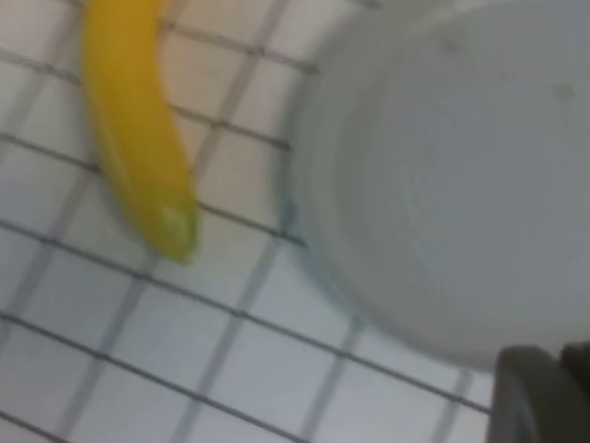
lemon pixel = not in view
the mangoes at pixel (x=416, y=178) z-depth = no mangoes visible
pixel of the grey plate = (x=518, y=142)
